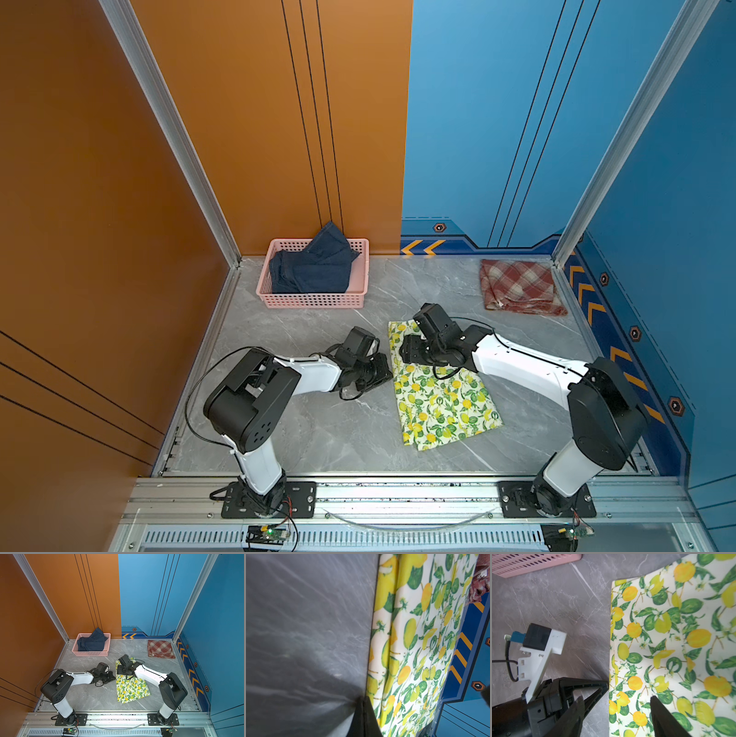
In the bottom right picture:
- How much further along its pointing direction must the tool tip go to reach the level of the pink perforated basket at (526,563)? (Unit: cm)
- 24.5 cm
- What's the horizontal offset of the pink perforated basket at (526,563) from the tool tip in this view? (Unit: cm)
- 21.7 cm to the left
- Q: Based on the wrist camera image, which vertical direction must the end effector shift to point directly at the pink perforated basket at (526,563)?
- up
